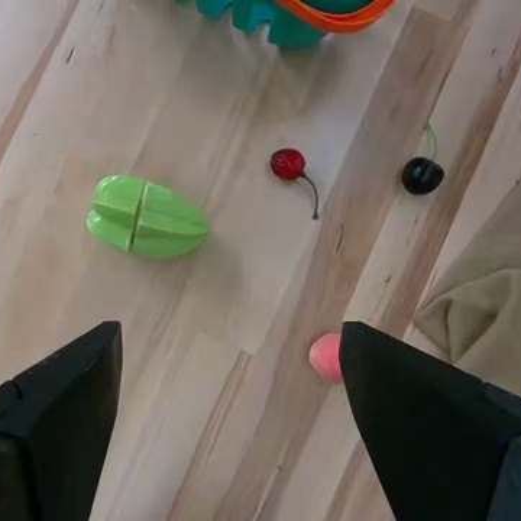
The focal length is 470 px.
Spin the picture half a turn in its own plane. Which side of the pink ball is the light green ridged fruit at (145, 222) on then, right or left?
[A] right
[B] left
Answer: A
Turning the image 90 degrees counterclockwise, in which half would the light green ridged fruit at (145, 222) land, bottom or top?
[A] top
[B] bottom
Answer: B
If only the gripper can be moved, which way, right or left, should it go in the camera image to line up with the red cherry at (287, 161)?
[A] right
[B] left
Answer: A
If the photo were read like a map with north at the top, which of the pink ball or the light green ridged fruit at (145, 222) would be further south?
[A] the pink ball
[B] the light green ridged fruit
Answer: A
